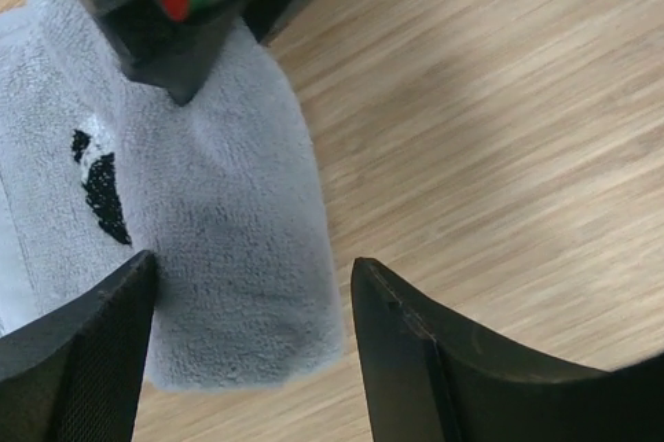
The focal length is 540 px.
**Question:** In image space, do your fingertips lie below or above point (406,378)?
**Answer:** Above

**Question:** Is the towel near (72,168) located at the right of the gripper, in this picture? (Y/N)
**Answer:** N

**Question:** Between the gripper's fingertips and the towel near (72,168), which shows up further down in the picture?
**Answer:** The gripper's fingertips

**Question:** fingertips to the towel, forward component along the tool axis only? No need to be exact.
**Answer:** Roughly 5 centimeters

